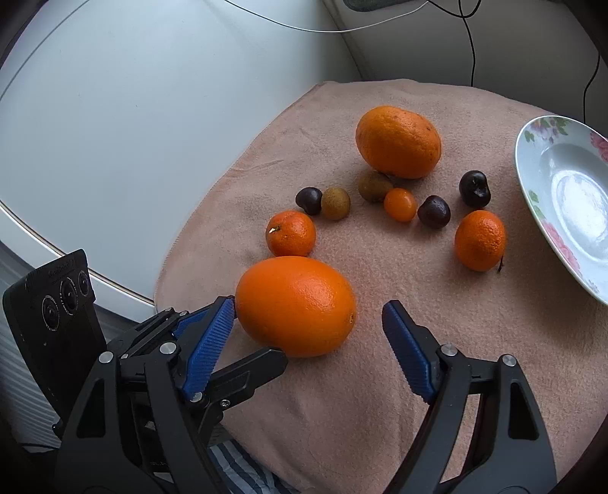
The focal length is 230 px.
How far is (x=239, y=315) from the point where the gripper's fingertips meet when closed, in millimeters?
42

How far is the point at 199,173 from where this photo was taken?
296mm

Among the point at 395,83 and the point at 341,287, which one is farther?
the point at 395,83

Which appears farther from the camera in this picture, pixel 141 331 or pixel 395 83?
pixel 395 83

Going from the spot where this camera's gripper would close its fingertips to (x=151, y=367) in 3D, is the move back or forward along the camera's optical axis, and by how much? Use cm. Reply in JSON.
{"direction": "back", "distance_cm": 7.2}

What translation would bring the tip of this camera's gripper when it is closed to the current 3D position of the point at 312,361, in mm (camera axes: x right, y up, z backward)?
(4, -46, -15)

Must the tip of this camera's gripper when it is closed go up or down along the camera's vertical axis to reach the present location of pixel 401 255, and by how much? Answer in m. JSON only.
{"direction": "up", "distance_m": 0.025}

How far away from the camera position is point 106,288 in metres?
0.229

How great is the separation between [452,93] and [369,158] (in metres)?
0.180

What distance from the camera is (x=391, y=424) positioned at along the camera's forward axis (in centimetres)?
9.9

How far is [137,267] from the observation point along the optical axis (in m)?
0.268

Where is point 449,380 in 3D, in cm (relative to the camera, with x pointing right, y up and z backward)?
(4.6, -4.4, -5.4)

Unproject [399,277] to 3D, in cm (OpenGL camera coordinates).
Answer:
(6.3, -2.5, -14.7)

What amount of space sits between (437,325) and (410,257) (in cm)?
5.1

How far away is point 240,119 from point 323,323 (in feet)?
1.032

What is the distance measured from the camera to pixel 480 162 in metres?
0.153

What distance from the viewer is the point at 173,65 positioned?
202 millimetres

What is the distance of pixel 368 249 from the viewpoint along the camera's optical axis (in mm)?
169

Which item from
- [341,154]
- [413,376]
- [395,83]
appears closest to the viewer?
[413,376]

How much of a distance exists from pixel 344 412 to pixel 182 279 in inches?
9.38

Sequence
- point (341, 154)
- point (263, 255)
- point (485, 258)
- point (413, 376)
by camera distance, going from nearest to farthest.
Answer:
point (413, 376) → point (485, 258) → point (263, 255) → point (341, 154)

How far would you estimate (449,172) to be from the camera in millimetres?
166

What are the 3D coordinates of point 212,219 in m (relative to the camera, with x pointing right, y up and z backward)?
(-0.122, 0.027, -0.291)

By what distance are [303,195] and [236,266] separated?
95 mm

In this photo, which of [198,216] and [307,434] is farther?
[198,216]

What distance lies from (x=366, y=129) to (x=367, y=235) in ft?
0.269

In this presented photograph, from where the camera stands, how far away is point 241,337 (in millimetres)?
180
